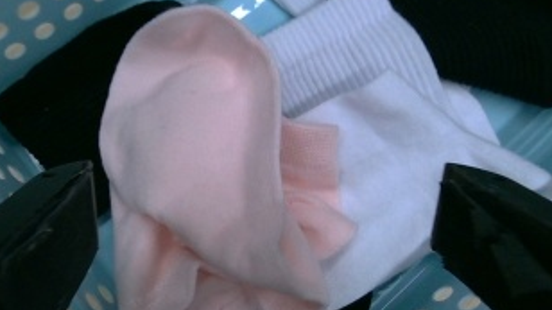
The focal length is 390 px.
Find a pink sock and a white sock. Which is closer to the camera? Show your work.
Pink sock: pixel (208, 178), depth ≈ 14.0 cm
White sock: pixel (396, 140), depth ≈ 16.1 cm
Comparison: 14.0 < 16.1
Closer: pink sock
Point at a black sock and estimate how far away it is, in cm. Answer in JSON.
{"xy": [56, 106], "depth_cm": 17.5}
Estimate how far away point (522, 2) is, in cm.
19.5
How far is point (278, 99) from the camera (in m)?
0.140
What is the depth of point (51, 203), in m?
0.076
